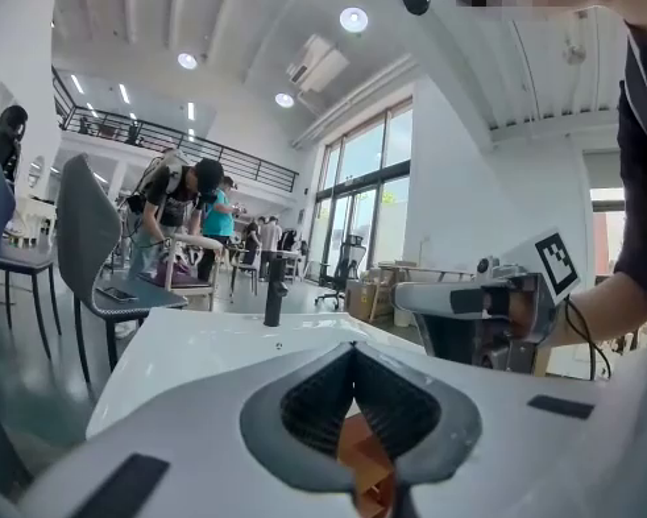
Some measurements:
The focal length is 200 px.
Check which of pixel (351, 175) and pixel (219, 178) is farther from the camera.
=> Pixel (351, 175).
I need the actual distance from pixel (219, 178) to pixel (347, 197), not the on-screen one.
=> Roughly 12.6 feet.
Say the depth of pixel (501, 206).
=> Roughly 5.6 feet.
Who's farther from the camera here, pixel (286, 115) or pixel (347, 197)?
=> Pixel (286, 115).
